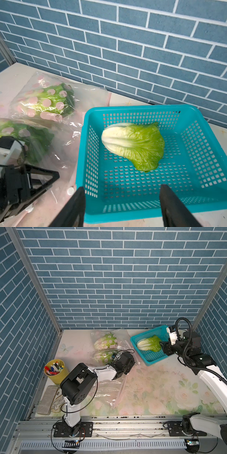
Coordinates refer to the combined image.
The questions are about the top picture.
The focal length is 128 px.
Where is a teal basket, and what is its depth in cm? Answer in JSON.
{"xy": [192, 157], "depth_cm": 39.8}
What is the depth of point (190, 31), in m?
0.337
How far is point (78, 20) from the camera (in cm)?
43.5
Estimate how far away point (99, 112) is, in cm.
38.4
